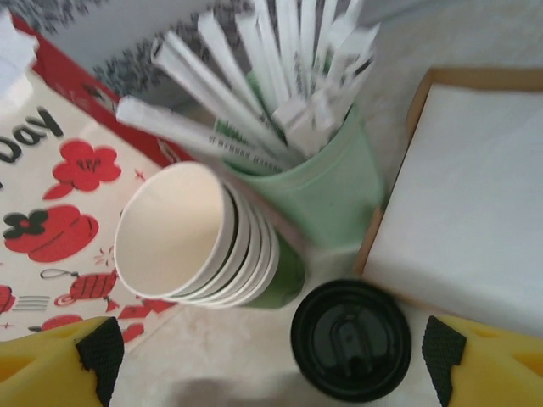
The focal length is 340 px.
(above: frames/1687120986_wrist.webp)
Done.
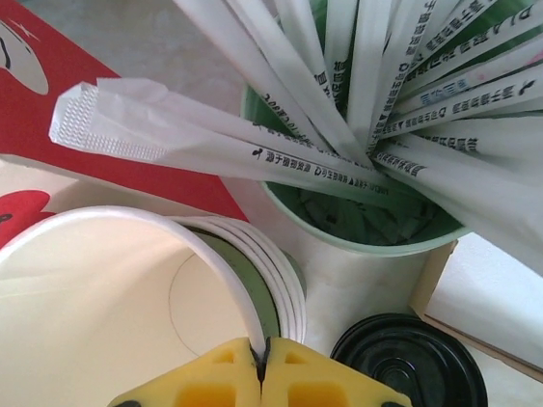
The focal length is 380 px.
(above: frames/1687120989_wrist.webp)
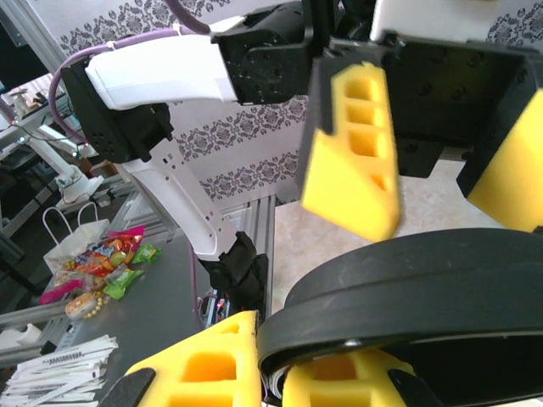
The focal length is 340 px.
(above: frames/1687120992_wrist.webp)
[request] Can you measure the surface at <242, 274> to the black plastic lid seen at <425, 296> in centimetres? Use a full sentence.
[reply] The segment joining the surface at <242, 274> and the black plastic lid seen at <425, 296> has a length of 51.0 centimetres.
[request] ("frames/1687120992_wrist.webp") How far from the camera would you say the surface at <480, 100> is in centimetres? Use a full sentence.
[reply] Along the camera's viewing axis, the surface at <480, 100> is 15.1 centimetres out.
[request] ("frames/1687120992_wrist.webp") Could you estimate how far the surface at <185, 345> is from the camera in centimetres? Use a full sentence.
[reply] Relative to the camera, the surface at <185, 345> sits at a depth of 7.2 centimetres.
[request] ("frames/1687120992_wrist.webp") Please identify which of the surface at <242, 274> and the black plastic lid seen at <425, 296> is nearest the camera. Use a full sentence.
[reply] Comparing the surface at <242, 274> with the black plastic lid seen at <425, 296>, the nearer to the camera is the black plastic lid seen at <425, 296>.
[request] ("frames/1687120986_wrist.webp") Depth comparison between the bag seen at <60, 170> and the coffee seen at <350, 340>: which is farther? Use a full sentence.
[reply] Of the bag seen at <60, 170> and the coffee seen at <350, 340>, the one farther from the camera is the coffee.
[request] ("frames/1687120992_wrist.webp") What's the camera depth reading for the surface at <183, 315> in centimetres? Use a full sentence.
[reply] The surface at <183, 315> lies at roughly 65.8 centimetres from the camera.
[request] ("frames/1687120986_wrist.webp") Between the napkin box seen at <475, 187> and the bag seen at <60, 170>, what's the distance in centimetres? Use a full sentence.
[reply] In the real scene, the napkin box seen at <475, 187> and the bag seen at <60, 170> are separated by 31.0 centimetres, point to point.
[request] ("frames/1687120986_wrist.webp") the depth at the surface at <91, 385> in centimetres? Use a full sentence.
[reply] The surface at <91, 385> sits 8.0 centimetres from the camera.
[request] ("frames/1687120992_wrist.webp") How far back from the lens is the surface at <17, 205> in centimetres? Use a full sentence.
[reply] From where the picture was taken, the surface at <17, 205> is about 315.6 centimetres away.
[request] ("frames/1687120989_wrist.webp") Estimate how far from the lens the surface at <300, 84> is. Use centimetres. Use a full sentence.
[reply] From where the picture was taken, the surface at <300, 84> is about 14.5 centimetres away.
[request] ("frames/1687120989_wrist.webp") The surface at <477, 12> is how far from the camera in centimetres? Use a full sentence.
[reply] In camera coordinates, the surface at <477, 12> has a depth of 13.0 centimetres.
